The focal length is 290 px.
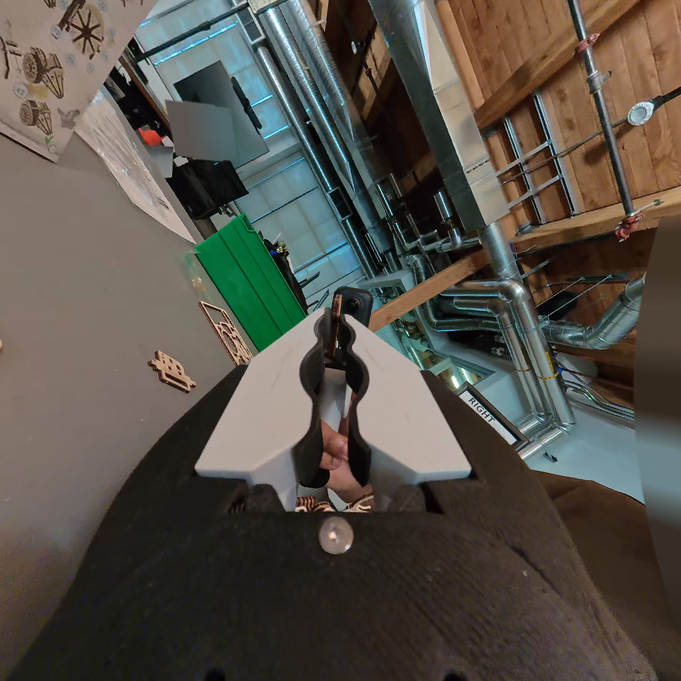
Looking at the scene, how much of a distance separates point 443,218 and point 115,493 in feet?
10.95

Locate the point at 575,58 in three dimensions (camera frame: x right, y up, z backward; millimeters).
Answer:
(1717, 2059, -2085)

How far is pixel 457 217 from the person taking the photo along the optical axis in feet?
10.05

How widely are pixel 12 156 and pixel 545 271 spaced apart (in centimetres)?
400.8

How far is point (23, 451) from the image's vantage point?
0.09 metres

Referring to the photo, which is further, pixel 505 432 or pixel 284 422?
pixel 505 432

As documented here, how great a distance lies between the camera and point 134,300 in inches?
8.11

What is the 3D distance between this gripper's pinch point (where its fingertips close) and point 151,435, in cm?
11.6

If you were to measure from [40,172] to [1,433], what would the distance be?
0.19 meters

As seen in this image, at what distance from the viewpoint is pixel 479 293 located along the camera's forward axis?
289.2 centimetres

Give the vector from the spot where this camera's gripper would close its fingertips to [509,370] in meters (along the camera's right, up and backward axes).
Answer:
(1.923, -0.355, -3.092)

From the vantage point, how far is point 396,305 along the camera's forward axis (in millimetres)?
3059

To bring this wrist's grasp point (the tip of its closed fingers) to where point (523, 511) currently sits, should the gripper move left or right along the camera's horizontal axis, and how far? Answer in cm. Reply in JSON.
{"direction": "right", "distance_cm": 3.7}

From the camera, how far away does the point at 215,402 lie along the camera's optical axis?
0.08 m

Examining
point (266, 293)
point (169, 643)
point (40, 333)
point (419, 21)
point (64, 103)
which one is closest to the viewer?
point (169, 643)

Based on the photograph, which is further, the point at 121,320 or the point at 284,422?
the point at 121,320

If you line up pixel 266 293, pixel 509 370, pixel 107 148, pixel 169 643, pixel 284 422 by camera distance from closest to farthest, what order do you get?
pixel 169 643
pixel 284 422
pixel 107 148
pixel 266 293
pixel 509 370

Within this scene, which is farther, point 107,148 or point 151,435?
point 107,148

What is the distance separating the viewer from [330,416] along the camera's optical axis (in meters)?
0.27

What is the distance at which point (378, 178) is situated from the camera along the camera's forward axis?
14.883 ft

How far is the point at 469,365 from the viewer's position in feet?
12.69

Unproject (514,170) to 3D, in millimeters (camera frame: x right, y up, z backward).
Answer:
(1775, 1735, -2909)

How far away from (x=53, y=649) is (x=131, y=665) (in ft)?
0.05

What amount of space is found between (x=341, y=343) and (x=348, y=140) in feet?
17.58

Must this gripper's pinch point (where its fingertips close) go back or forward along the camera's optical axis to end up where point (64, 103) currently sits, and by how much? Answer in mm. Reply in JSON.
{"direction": "forward", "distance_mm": 36}

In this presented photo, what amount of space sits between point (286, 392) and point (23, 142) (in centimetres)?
25.1

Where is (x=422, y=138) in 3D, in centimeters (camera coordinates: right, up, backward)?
(107.1, 264.6, -374.3)
